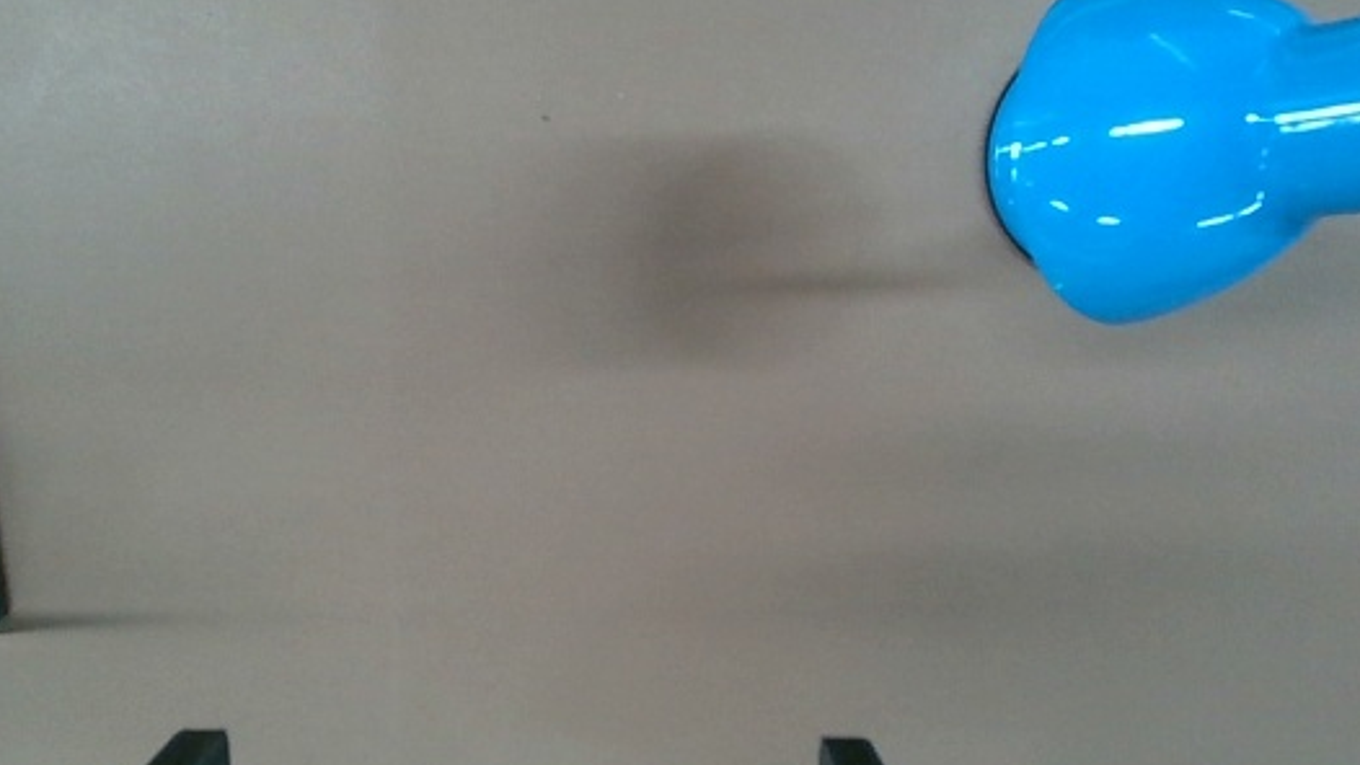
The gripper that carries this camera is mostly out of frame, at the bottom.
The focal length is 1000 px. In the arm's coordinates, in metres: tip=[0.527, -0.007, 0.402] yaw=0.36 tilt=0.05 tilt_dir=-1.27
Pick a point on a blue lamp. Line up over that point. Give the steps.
Blue lamp: pixel (1180, 120)
Where the gripper would land: (574, 382)
Offset right in the image ≈ 0.181 m
Offset up in the image ≈ 0.116 m
Image right, in the arm's axes = (cos(yaw), sin(yaw)) = (cos(0.36), sin(0.36)) = (0.936, 0.352)
Image up, in the arm's axes = (-sin(yaw), cos(yaw)) = (-0.352, 0.936)
Move = offset right · image right + offset up · image up = 0.181 · (0.936, 0.352) + 0.116 · (-0.352, 0.936) = (0.129, 0.172) m
Goal = tip + move = (0.527, -0.007) + (0.129, 0.172) = (0.656, 0.165) m
Length of the move = √(0.129² + 0.172²) = 0.215 m
Lined up before moving (within 0.02 m)? 0.215 ≥ 0.02, so no
